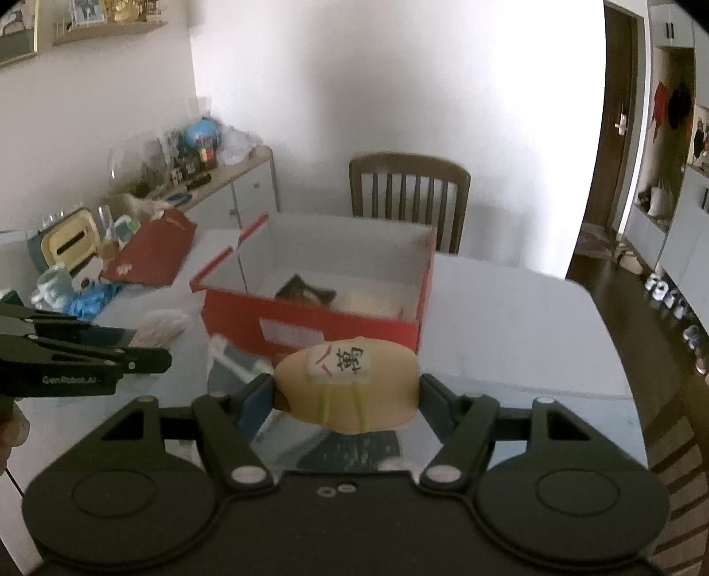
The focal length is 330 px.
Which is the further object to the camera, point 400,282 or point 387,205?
point 387,205

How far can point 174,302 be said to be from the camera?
0.530 meters

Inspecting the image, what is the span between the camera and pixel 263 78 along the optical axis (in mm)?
1051

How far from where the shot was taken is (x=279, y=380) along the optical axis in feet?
0.439

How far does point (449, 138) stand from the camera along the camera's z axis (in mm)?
1040

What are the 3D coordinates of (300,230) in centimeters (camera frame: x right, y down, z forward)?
(-7.6, -11.7, 52.5)

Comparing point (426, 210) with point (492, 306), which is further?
point (426, 210)

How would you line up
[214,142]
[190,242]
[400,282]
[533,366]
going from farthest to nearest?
[214,142] > [190,242] > [400,282] > [533,366]

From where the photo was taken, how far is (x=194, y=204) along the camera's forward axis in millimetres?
865

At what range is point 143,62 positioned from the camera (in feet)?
2.618

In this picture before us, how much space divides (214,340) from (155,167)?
941 mm

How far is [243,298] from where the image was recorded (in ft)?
1.157

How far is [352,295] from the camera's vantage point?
20.21 inches

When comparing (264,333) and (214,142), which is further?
(214,142)

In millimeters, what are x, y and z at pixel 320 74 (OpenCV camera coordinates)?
(-99, -841, 1005)

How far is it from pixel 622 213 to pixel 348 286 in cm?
293.8

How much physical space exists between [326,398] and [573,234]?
4.509ft

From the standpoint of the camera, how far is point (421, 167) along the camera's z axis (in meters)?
1.100

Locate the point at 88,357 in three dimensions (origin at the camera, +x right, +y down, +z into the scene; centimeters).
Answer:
(-14.0, 3.0, 13.6)

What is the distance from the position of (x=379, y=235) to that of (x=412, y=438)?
297mm

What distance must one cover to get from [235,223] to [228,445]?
1.132m

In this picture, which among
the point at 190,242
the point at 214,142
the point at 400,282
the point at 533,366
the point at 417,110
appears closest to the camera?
the point at 533,366

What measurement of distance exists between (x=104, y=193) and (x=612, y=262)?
307.0 centimetres
